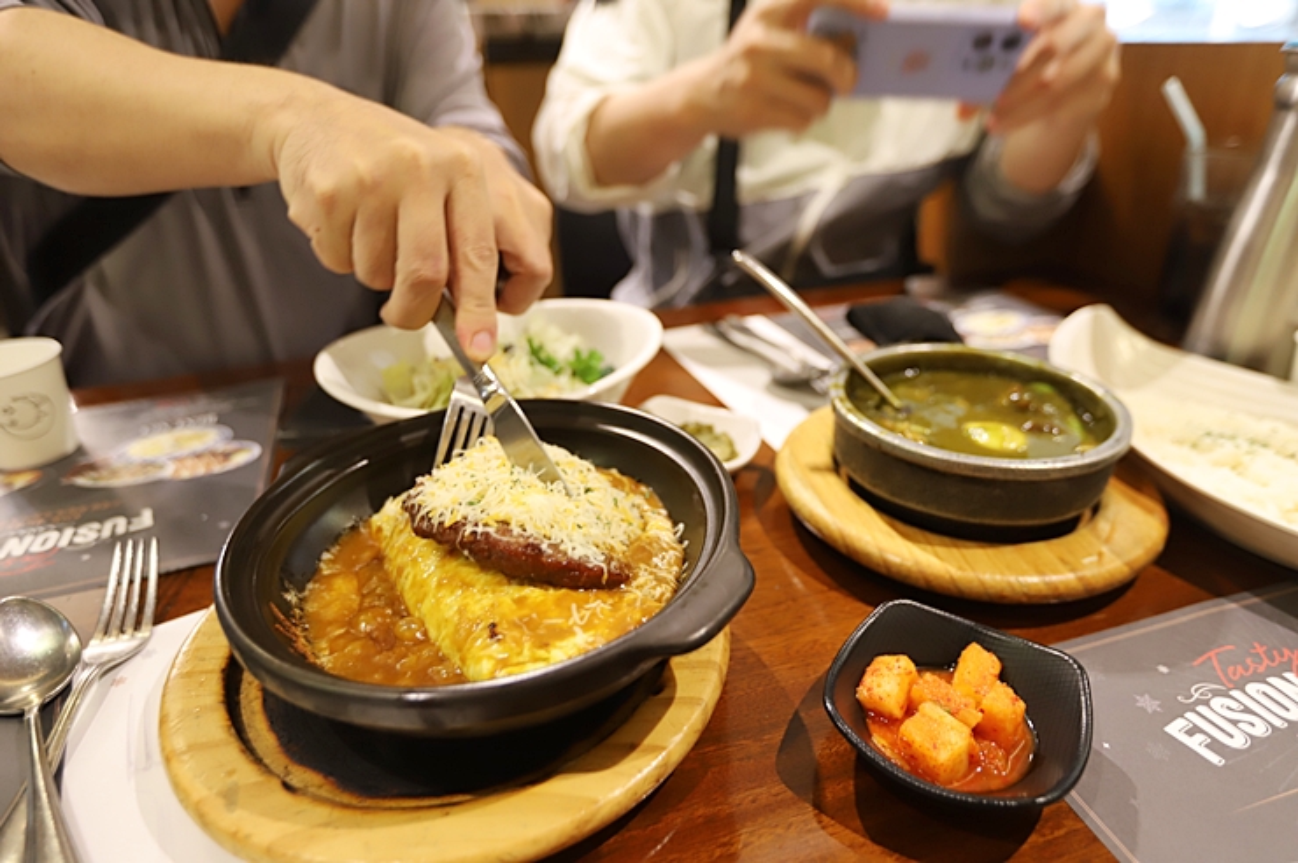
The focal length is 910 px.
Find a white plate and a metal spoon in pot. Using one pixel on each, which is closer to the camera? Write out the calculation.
White plate: pixel (414, 348), depth ≈ 54.2 cm
Metal spoon in pot: pixel (813, 321), depth ≈ 45.8 cm
Compare the depths: 45.8 < 54.2
Closer to the camera: metal spoon in pot
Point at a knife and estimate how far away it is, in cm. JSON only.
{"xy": [499, 404], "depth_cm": 37.9}
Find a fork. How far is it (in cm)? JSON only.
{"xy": [462, 421], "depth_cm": 39.5}
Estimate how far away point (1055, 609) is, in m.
0.378
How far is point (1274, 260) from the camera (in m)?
0.502
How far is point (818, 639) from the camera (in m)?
0.362
